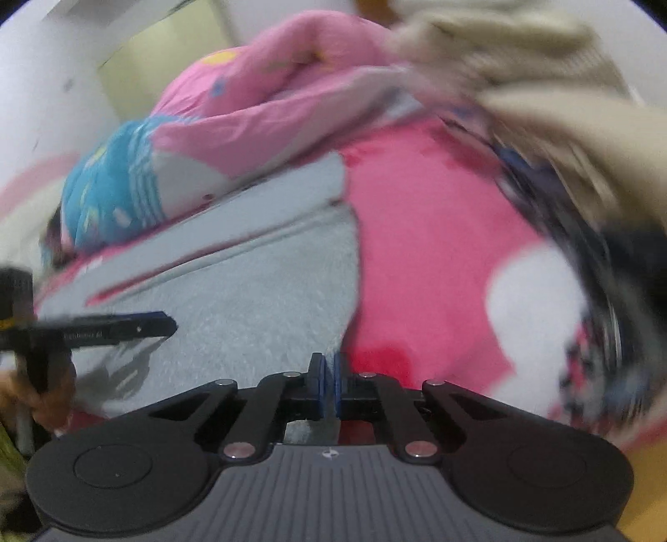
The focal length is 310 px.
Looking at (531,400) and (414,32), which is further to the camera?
(414,32)

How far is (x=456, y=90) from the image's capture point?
9.87 inches

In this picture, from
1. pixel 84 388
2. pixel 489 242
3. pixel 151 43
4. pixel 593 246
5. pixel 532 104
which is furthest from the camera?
pixel 151 43

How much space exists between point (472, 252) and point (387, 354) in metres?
0.106

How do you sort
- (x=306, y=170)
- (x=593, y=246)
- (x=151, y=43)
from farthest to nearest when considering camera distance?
1. (x=151, y=43)
2. (x=306, y=170)
3. (x=593, y=246)

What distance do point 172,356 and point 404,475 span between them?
0.252m

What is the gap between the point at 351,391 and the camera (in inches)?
3.61

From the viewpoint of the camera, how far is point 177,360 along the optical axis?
237mm

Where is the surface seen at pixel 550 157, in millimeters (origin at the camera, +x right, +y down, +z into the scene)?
(132, -77, 143)

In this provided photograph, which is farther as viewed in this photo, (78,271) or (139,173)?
(78,271)

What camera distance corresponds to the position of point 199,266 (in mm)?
361

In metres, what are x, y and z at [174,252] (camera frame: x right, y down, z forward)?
(-0.254, -0.053, 0.464)

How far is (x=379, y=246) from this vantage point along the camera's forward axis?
27.0 cm

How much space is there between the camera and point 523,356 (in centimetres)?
15.0

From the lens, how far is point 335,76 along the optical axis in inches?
21.26

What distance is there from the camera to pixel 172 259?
432 millimetres

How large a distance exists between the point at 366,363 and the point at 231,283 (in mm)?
176

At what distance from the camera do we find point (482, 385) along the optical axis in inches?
5.87

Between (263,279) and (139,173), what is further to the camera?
(139,173)

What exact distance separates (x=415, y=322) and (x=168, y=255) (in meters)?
0.424

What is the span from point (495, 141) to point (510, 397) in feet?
0.817

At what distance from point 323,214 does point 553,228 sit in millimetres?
229

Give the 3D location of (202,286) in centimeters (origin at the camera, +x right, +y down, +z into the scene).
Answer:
(-13.9, 0.2, 32.2)
